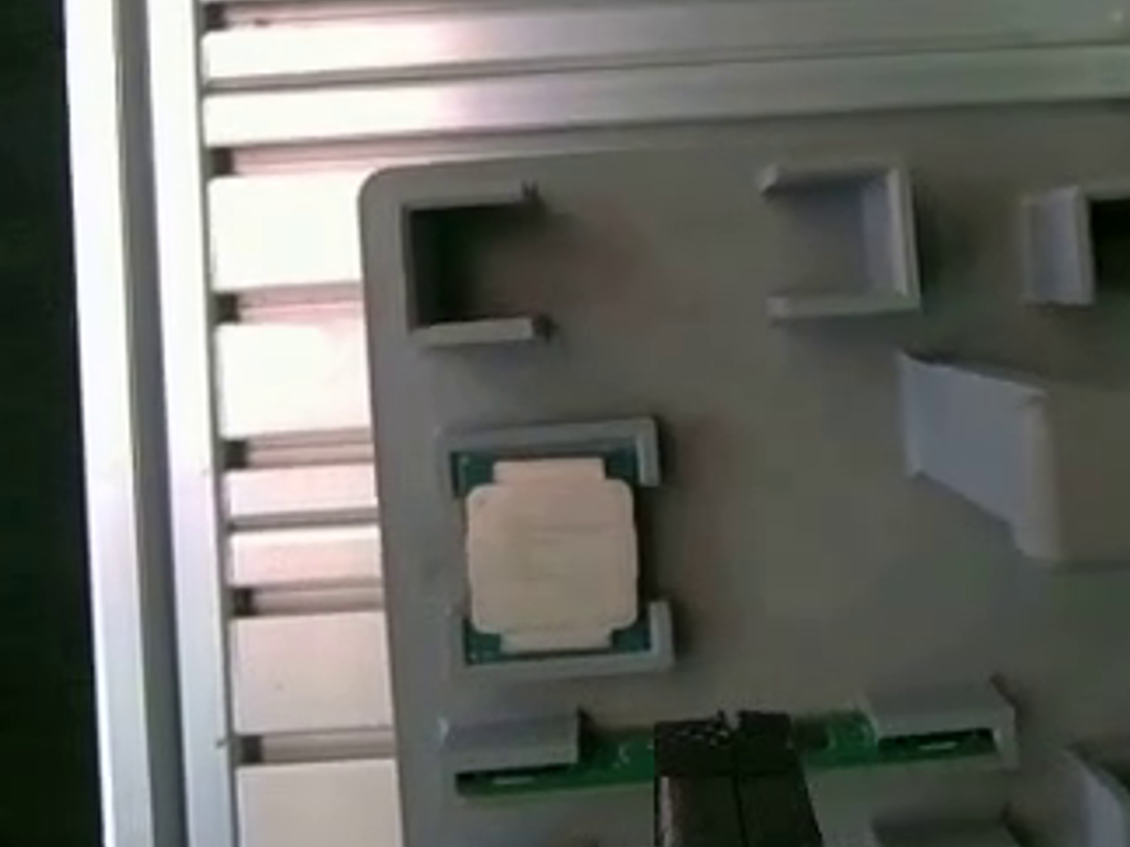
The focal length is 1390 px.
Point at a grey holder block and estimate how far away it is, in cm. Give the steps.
Position in the image: (1079, 463)
Edge pixels: (1035, 556), (1052, 382)
Size in pixels = √((1052 − 1035)² + (556 − 382)²) = 175 px
True size ≈ 3.0 cm
Distance = focal length × true size / size in pixels = 1390 × 3.0 / 175 = 23.8 cm
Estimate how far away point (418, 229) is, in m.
0.343
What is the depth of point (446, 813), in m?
0.366
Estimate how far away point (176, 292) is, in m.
0.378
